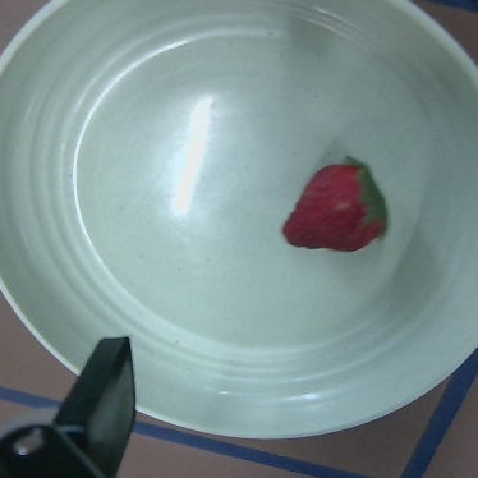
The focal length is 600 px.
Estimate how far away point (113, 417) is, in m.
0.13
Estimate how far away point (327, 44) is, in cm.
19.8
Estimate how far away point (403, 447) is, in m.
0.29
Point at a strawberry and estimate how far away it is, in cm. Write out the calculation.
Pixel: (339, 215)
Edge pixels: (285, 236), (379, 189)
Span in pixels = sqrt((379 - 285)^2 + (236 - 189)^2) = 105 px
Physical span ≈ 4.0 cm
Depth = focal length * physical span / span in pixels = 600 * 4.0 / 105 = 22.9 cm
